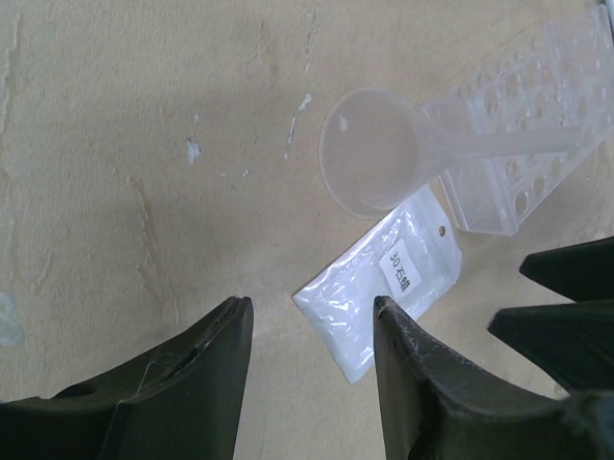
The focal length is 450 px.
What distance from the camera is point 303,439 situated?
0.689 feet

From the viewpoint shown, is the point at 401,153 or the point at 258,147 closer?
the point at 258,147

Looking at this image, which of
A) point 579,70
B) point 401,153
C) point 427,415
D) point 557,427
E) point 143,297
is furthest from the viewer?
point 579,70

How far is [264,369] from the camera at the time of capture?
196mm

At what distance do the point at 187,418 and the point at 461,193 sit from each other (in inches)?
8.04

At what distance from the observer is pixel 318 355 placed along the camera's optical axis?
21.0cm

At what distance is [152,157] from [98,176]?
0.02m

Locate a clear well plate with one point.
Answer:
[496,197]

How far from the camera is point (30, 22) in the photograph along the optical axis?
0.14m

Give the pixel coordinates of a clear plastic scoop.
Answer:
(376, 149)

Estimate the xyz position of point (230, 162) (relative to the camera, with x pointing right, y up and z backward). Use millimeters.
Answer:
(-30, 27, -179)

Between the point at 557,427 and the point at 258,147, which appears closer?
the point at 557,427

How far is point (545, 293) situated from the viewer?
0.993 feet

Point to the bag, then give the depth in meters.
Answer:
[386,278], 0.223 meters

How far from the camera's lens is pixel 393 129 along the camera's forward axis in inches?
8.62

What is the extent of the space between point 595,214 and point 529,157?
0.339 feet

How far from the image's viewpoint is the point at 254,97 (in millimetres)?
181

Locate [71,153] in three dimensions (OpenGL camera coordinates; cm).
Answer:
(-7.7, 2.5, -15.1)

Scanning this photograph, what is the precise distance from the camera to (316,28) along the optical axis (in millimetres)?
192

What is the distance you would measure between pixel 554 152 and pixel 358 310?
0.610ft
